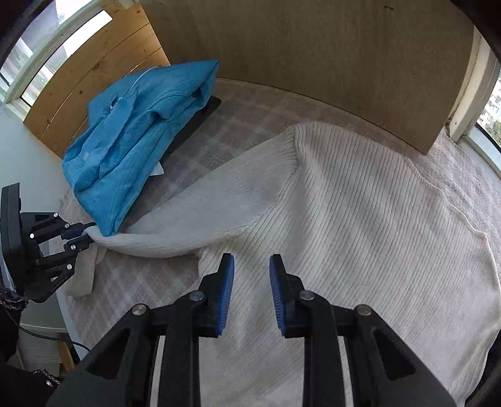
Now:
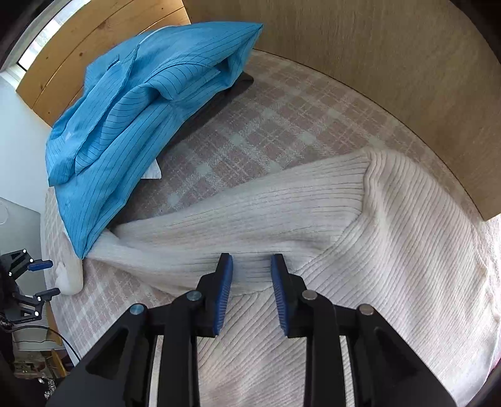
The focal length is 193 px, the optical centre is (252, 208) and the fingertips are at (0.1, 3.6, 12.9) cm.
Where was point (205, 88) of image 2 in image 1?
[187, 110]
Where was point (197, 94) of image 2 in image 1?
[183, 114]
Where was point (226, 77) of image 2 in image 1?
[200, 101]
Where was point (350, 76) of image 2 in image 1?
[286, 82]
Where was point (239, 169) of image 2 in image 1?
[216, 158]
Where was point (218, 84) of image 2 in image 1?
[196, 106]
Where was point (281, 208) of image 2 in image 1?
[245, 177]
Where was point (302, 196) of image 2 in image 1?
[259, 165]
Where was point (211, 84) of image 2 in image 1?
[191, 107]
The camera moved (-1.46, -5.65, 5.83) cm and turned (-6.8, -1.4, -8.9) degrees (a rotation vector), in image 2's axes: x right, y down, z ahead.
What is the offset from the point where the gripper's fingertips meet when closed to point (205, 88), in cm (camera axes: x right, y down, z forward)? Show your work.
Same point in image 1: (187, 110)
Lens distortion: too large to triangulate
Estimated depth: about 15.5 cm
Right of the camera: about -4.5 cm
Down from the camera: about -11.6 cm
From the fingertips = (right, down, depth) - fingertips = (-4.5, -11.6, 15.5) - (0.1, 3.6, 12.9) = (-4.6, -15.2, 2.6) cm
Would closing now pinch that exact spot? no
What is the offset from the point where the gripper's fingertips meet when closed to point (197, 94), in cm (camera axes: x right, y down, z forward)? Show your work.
Same point in image 1: (183, 114)
Lens distortion: too large to triangulate
Estimated depth: about 15.2 cm
Right of the camera: about -5.1 cm
Down from the camera: about -10.6 cm
From the fingertips = (right, down, depth) - fingertips = (-5.1, -10.6, 15.2) - (0.1, 3.6, 12.9) = (-5.2, -14.2, 2.3) cm
Would closing now pinch that exact spot? no
